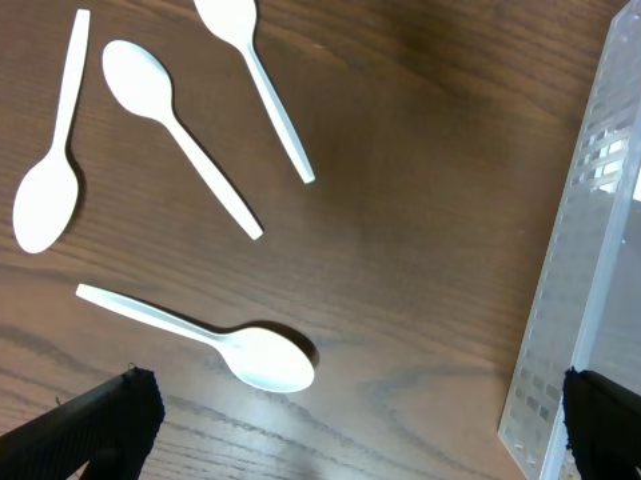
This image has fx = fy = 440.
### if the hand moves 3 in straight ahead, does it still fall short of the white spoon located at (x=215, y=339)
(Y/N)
Y

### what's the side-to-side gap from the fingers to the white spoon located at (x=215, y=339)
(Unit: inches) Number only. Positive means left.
+3.7

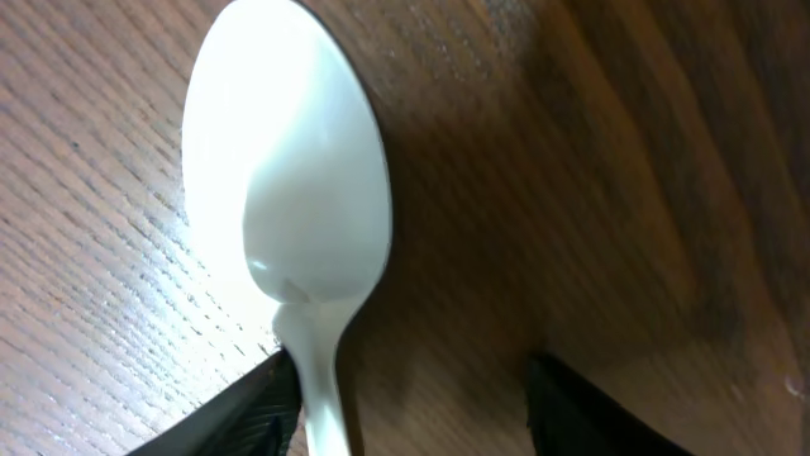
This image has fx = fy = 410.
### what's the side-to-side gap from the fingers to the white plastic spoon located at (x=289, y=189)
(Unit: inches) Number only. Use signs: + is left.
+0.9

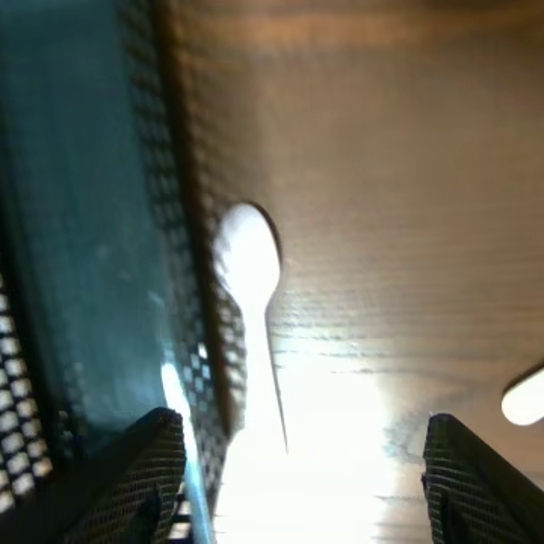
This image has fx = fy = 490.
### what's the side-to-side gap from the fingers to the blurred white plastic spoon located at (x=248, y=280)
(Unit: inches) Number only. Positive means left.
+1.2

